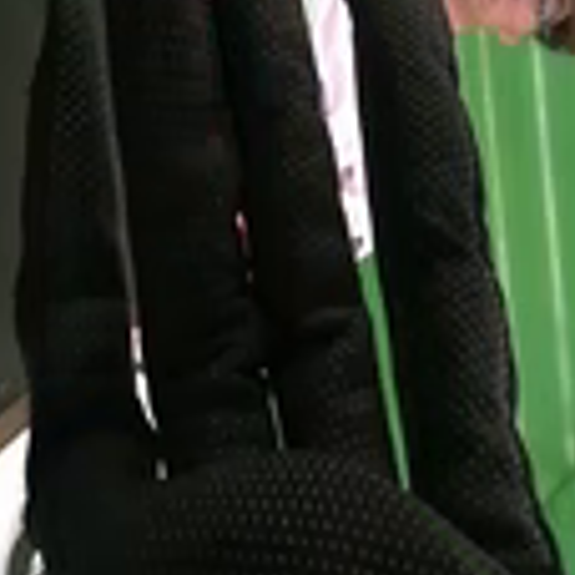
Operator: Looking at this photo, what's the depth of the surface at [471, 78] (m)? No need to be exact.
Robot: 1.46m
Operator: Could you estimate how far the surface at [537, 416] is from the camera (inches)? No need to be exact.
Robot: 58in
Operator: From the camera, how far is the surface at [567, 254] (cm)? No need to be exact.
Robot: 145cm
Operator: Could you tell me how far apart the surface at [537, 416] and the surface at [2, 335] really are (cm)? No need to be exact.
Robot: 147cm
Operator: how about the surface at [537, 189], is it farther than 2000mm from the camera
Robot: No
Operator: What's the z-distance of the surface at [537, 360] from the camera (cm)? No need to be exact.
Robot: 147cm
